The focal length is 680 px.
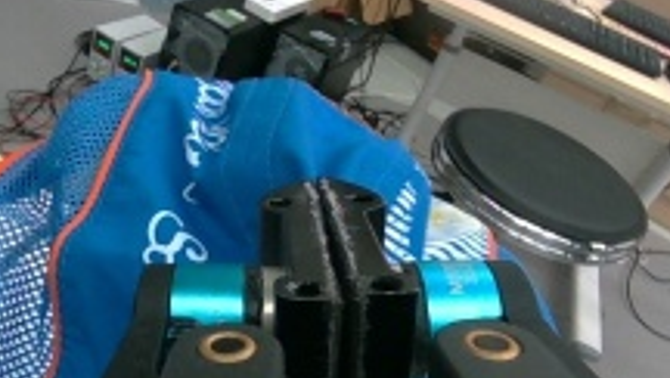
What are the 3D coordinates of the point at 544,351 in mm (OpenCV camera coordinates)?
(21, 17, 72)

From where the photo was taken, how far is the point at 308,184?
13.8 cm

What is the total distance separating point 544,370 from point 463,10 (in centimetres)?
126.9

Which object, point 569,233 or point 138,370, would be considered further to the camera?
point 569,233

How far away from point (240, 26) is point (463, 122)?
72.1 cm

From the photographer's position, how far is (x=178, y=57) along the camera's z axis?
63.46 inches

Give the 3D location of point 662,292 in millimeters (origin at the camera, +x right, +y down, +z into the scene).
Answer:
(934, 303, 2074)

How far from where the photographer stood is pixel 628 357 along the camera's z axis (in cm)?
175.2

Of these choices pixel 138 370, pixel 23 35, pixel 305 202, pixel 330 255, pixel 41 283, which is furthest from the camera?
pixel 23 35

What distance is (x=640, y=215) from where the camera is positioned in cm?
102.0

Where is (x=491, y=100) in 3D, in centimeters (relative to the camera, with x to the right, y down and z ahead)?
(39.8, -22.8, 183.0)

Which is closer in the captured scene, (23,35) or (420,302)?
(420,302)

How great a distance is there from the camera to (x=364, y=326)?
0.283 feet

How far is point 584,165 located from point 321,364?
3.506ft

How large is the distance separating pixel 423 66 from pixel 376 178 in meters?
2.72

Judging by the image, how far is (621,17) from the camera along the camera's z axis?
1594 mm

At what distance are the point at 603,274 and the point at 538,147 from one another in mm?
1100

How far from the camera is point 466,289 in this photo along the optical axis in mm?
91

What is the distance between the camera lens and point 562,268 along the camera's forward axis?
1.89 meters

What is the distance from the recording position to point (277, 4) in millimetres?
1690

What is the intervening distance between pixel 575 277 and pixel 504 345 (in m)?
1.86

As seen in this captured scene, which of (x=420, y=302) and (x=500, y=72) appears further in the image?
(x=500, y=72)

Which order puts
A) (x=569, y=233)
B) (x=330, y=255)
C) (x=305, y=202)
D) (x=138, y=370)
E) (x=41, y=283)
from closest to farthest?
(x=138, y=370), (x=330, y=255), (x=305, y=202), (x=41, y=283), (x=569, y=233)
